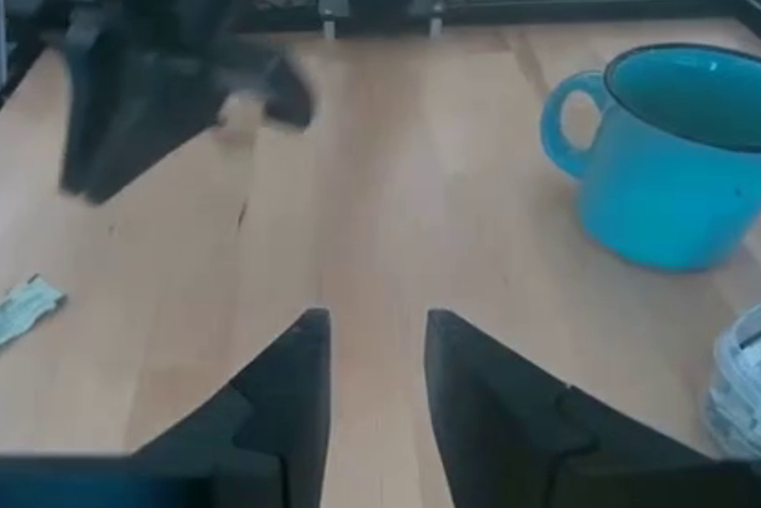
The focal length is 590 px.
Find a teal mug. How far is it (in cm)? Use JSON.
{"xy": [700, 153], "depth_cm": 29.2}
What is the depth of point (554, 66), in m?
0.542
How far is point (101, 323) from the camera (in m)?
0.340
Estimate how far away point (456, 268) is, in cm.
36.2
